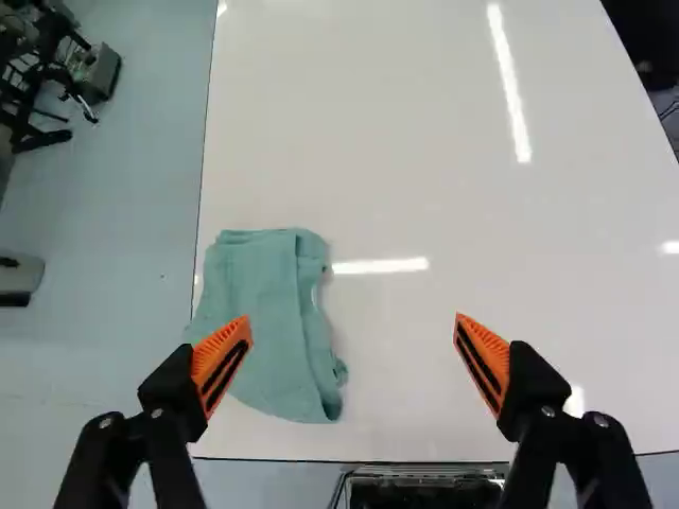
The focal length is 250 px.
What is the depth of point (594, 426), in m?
0.096
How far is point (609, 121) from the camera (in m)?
0.278
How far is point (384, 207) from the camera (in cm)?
30.3
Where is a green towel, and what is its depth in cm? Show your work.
Location: (262, 273)
Edge pixels: (263, 231), (266, 413)
Apparent size = sqrt((266 - 263)^2 + (413 - 231)^2) = 182 px
Real size: about 20.0 cm
Depth = focal length * real size / apparent size = 250 * 20.0 / 182 = 27.5 cm
